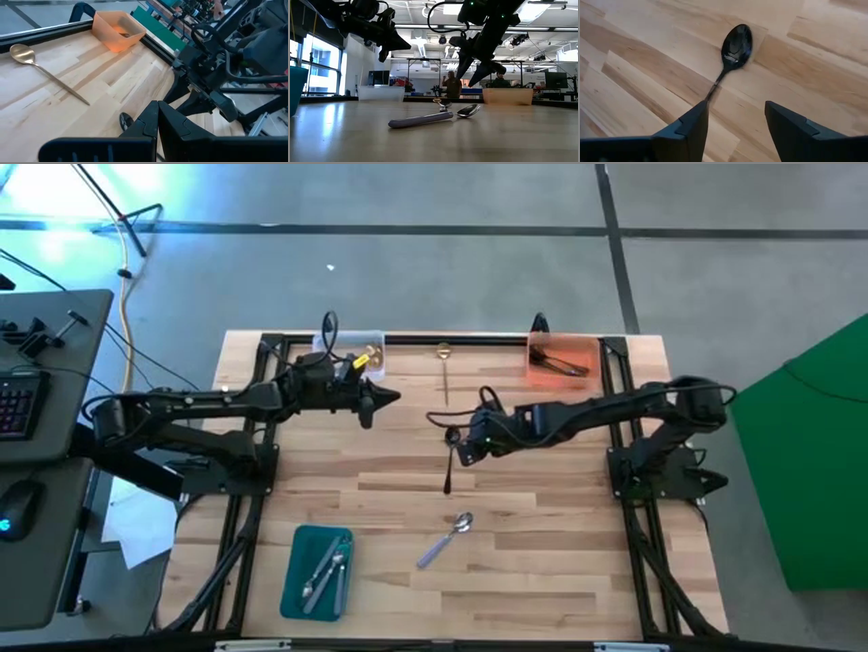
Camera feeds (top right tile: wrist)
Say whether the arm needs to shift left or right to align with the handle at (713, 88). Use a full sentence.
Relative to my fingers, the handle at (713, 88) is on my left.

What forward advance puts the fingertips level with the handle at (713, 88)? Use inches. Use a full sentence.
Depth-wise, along the approach, the handle at (713, 88) lies in front of the fingers by 3.1 in.

